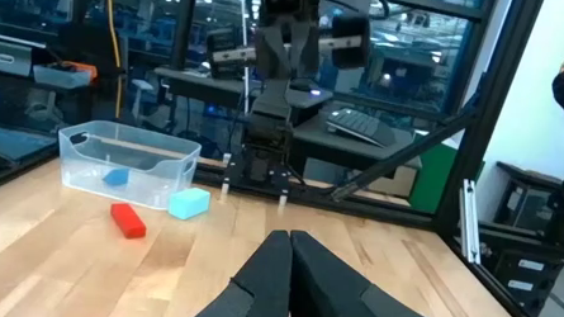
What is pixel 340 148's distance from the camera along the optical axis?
3.540ft

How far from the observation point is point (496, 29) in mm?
3289

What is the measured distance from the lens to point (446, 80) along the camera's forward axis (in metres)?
3.553

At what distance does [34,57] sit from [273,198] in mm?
1663

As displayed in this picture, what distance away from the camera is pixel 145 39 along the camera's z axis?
3.393m

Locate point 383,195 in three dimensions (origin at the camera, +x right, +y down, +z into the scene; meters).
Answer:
(0.217, 0.082, 0.902)

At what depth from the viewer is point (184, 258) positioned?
48.9cm

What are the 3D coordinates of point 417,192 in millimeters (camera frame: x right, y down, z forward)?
(338, 86, 1055)

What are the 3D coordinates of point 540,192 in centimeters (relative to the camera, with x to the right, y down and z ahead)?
(193.2, 25.6, 319.7)

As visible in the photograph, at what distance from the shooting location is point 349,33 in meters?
0.496

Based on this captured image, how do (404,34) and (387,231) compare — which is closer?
(387,231)

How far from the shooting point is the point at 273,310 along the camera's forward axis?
0.063m

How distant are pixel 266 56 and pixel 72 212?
1.084 ft

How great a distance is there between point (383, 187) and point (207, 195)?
522 millimetres

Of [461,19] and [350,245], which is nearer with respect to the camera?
[350,245]

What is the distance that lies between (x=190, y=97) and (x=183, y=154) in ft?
1.537

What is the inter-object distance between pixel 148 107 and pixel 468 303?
310.3 centimetres

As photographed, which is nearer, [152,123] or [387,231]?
[387,231]

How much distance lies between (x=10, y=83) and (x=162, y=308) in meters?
1.924

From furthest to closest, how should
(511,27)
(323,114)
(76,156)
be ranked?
(323,114)
(511,27)
(76,156)

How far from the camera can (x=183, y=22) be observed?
48.95 inches

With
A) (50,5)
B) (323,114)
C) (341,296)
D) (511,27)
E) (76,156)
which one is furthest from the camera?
(50,5)

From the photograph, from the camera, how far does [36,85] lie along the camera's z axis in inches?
72.00
